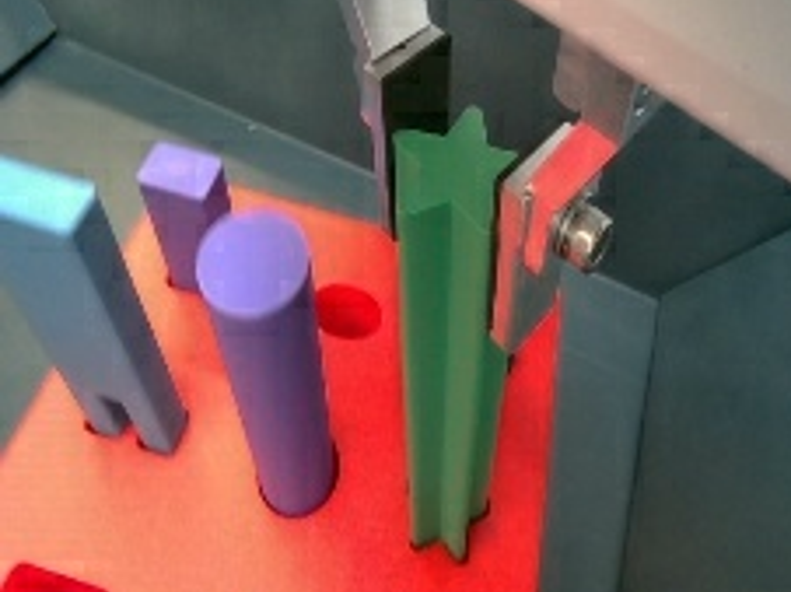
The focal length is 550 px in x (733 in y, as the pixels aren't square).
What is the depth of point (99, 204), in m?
0.168
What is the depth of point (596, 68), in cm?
9.9
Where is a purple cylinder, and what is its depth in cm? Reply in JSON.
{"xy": [253, 267], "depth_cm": 15.8}
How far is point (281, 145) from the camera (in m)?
0.405
